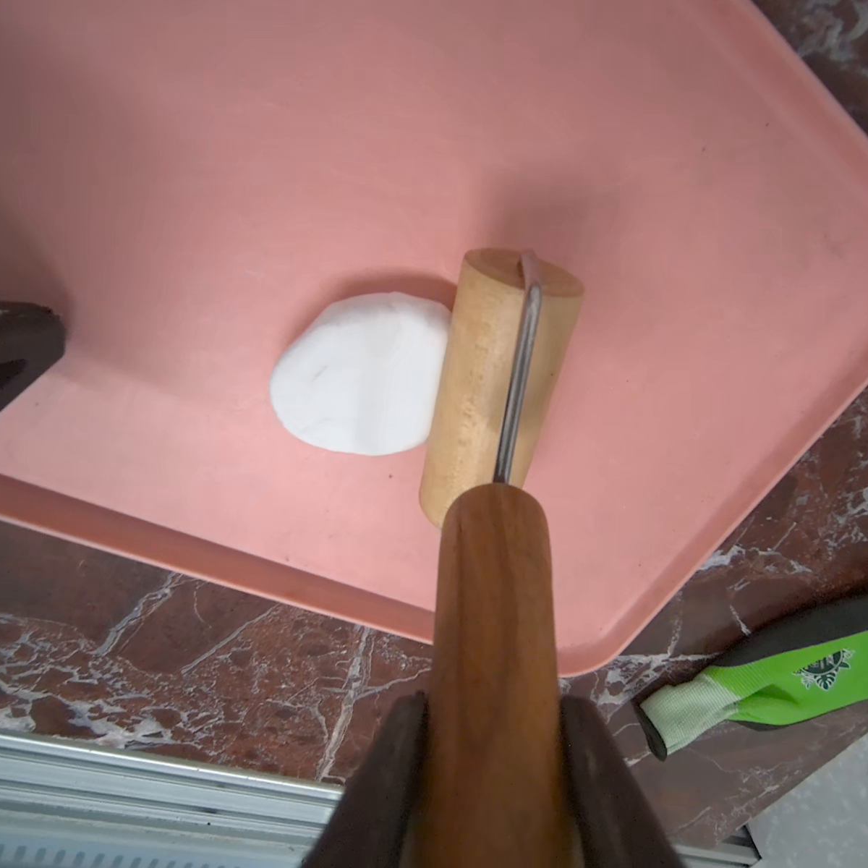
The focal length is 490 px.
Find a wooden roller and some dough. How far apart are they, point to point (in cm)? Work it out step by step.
Wooden roller: pixel (463, 441), depth ≈ 16.3 cm
Dough: pixel (352, 387), depth ≈ 18.3 cm
Difference across the image ≈ 4.6 cm
Depth difference = 18.3 − 16.3 = 2.0 cm
Distance = √(difference across the image² + depth difference²) = √(4.6² + 2.0²) = 5.0 cm
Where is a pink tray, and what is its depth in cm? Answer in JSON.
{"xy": [183, 170], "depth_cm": 15.4}
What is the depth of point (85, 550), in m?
0.22
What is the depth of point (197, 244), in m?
0.17
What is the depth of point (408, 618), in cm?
25.5
